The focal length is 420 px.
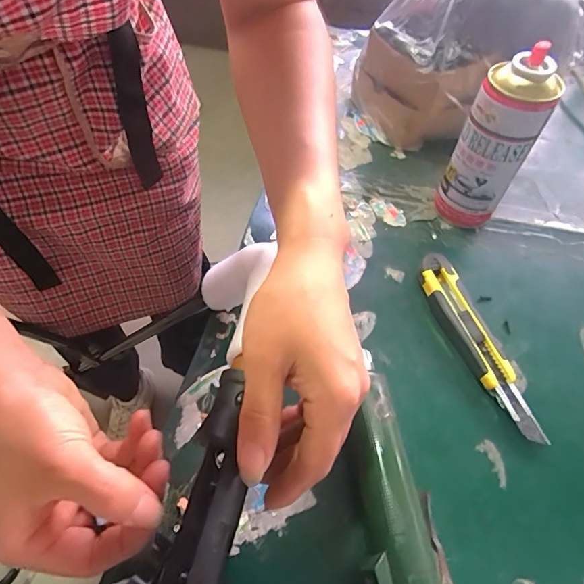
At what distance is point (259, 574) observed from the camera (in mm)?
301

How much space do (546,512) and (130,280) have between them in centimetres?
56.4

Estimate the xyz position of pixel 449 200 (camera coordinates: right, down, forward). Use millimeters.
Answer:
(169, -100, 457)

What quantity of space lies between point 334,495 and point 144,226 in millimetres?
415

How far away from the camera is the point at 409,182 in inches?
19.97

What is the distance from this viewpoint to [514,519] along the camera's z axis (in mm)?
328

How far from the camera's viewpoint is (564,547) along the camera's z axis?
31.9cm

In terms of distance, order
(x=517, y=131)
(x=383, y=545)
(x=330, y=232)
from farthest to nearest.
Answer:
(x=517, y=131) → (x=383, y=545) → (x=330, y=232)

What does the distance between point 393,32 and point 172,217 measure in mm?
361

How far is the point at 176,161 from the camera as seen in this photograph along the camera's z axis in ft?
1.751

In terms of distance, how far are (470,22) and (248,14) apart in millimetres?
262

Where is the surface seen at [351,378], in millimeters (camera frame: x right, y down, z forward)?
(30, 44, 224)

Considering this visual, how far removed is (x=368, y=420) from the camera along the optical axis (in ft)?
1.052

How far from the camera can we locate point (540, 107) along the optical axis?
0.352m

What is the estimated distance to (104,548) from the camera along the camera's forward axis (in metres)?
0.224

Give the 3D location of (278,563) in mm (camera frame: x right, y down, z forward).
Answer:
(-10, 186, 304)

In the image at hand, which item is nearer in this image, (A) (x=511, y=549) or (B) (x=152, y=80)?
(A) (x=511, y=549)

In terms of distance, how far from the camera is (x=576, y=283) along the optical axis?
1.466 ft

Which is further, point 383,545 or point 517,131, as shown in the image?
point 517,131

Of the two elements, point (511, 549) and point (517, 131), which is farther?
point (517, 131)

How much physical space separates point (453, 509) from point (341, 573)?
0.096 m

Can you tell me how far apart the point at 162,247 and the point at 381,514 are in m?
0.454

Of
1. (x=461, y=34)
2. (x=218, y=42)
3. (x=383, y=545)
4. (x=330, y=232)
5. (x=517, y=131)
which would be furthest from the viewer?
(x=218, y=42)
